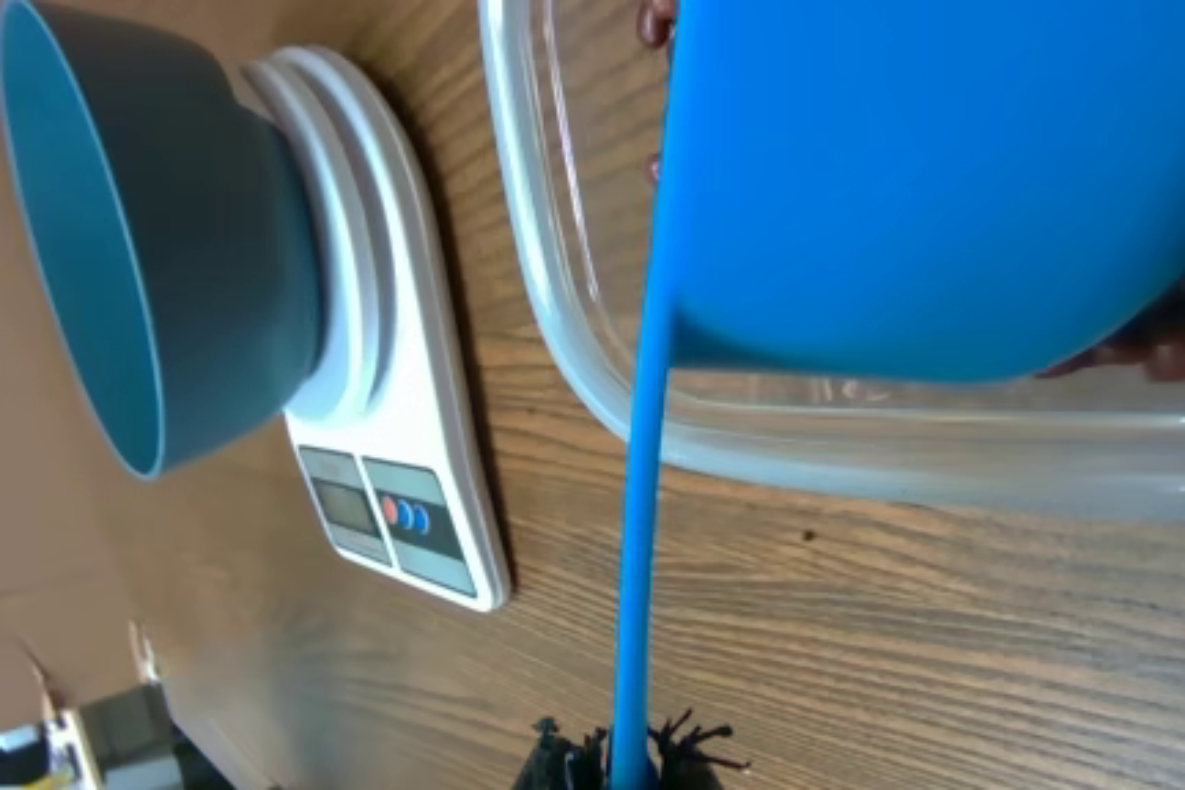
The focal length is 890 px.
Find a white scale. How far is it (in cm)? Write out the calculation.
Position in the image: (382, 429)
Opposite edges: (302, 48), (415, 584)
Size in the image = sqrt((415 - 302)^2 + (584 - 48)^2) = 548 px
True size ≈ 21.6 cm
Depth = focal length * true size / size in the image = 890 * 21.6 / 548 = 35.1 cm
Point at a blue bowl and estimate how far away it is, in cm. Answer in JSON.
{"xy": [154, 176], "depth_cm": 25.9}
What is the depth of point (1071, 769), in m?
0.193
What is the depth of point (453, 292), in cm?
33.1
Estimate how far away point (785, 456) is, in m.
0.136
